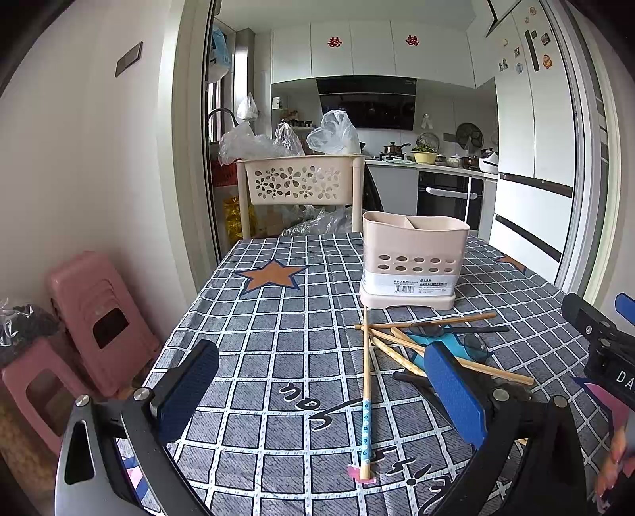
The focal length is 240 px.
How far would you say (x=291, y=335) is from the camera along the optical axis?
31.1cm

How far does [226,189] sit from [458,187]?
178.8cm

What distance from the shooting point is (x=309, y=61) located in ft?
5.259

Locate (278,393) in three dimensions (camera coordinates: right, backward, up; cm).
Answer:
(-4.3, -22.6, -12.4)

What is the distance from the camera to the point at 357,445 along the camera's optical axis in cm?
16.9

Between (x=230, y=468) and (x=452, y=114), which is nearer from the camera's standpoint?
(x=230, y=468)

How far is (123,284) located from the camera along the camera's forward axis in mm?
730

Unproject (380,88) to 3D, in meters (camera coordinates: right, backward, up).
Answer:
(0.540, -1.689, 1.634)

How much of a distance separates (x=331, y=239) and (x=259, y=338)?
0.422 metres

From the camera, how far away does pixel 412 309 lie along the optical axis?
14.00 inches

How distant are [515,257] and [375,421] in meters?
1.357

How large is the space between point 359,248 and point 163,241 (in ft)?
2.005

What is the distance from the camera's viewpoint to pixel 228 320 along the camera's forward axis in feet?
1.134

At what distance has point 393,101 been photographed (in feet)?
5.939

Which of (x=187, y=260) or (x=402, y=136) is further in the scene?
(x=402, y=136)

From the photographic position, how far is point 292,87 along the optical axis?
185.3 cm

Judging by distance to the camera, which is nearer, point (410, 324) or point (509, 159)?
point (410, 324)

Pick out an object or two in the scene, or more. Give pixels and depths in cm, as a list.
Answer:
- checked tablecloth [277,349]: 28.6 cm
- beige perforated cart [301,183]: 68.4 cm
- beige utensil holder [412,261]: 32.3 cm
